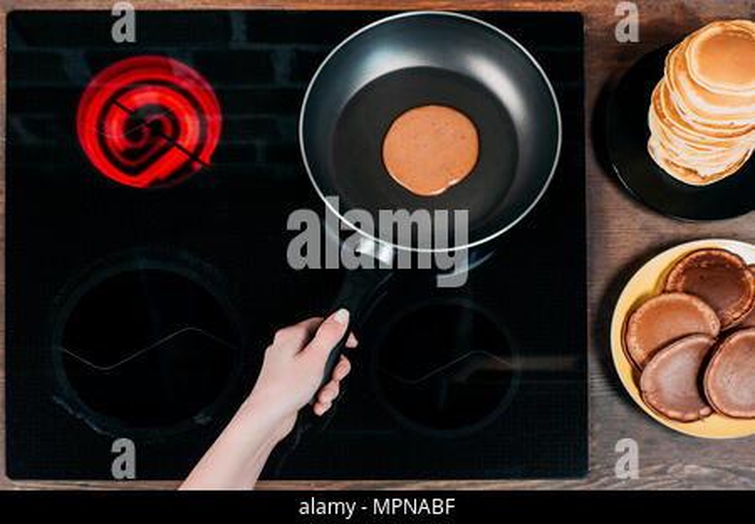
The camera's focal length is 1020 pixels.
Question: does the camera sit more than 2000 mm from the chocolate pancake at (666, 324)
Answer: No.

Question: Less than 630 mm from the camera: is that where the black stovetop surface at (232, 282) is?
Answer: No.

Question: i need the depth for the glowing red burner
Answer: Relative to the camera, the glowing red burner sits at a depth of 1052 mm.

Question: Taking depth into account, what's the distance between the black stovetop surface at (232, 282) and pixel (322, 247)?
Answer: The actual distance between the black stovetop surface at (232, 282) and pixel (322, 247) is close to 98 mm.

